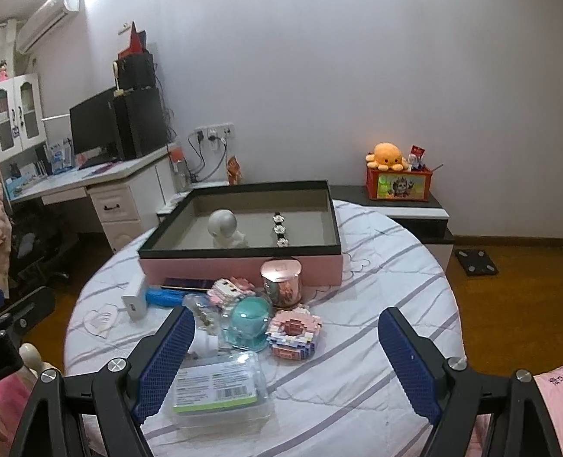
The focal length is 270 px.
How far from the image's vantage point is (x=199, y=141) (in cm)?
148.7

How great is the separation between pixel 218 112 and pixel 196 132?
179 millimetres

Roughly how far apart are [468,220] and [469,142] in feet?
1.73

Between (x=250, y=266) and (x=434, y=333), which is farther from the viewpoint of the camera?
(x=250, y=266)

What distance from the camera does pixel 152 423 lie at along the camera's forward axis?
0.17m

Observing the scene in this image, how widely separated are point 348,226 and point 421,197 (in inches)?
39.66

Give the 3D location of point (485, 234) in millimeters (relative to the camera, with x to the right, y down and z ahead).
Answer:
(1420, 24, 1469)

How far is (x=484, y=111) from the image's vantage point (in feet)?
3.67

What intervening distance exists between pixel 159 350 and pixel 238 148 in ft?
4.96

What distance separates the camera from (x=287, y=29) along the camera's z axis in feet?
3.68

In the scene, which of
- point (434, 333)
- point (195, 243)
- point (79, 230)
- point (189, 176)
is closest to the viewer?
point (434, 333)

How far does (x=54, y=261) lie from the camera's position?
1587mm

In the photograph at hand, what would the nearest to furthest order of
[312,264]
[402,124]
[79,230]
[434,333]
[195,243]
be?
[434,333], [312,264], [195,243], [402,124], [79,230]

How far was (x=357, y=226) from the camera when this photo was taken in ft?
1.49

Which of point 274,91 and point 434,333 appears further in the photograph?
point 274,91

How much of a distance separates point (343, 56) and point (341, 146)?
0.51m

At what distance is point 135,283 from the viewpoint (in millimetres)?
314

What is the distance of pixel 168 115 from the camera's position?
4.699 ft

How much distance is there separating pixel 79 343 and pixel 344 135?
1.43 meters

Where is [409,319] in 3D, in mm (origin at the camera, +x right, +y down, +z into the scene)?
(144, 101, 263)

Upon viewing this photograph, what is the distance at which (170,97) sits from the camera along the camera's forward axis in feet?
4.52

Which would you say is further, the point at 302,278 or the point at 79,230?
the point at 79,230

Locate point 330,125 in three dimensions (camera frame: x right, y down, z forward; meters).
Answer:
(0.263, -0.560, 1.354)
